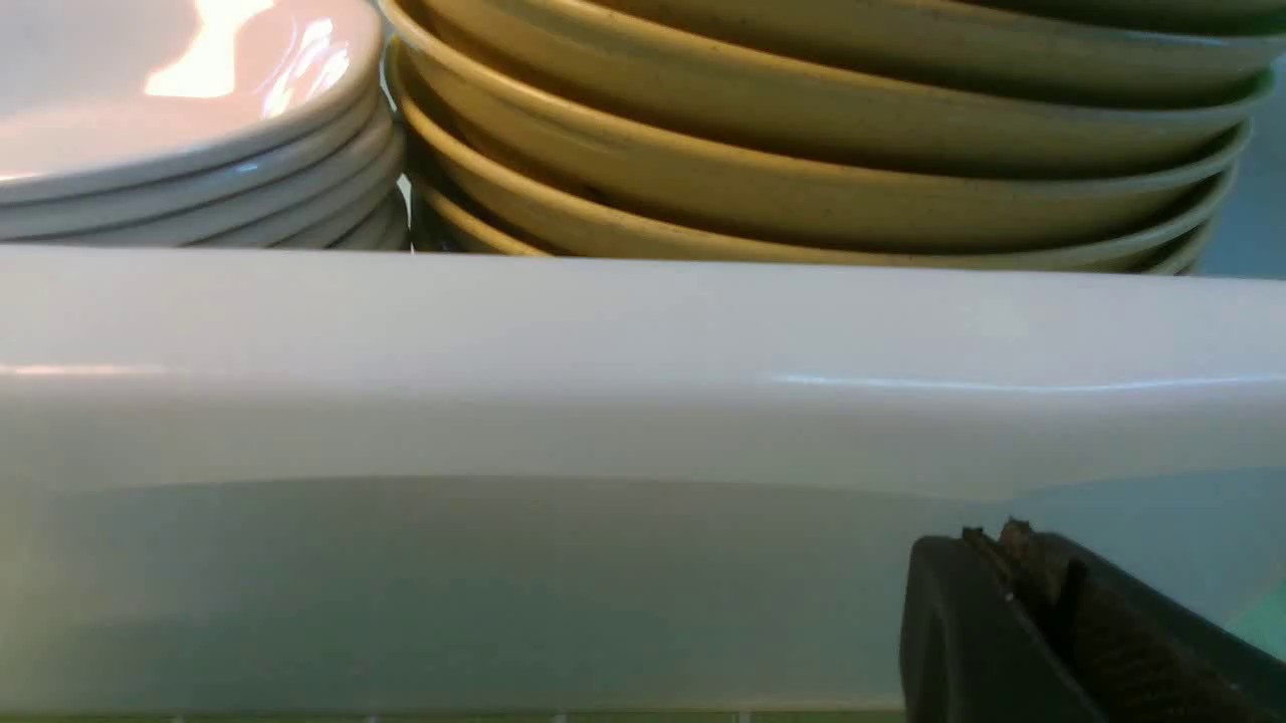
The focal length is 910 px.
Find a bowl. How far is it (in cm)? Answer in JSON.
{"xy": [720, 91], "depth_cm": 16.4}
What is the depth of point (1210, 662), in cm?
8.2
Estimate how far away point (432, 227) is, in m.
0.21
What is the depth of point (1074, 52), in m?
0.15
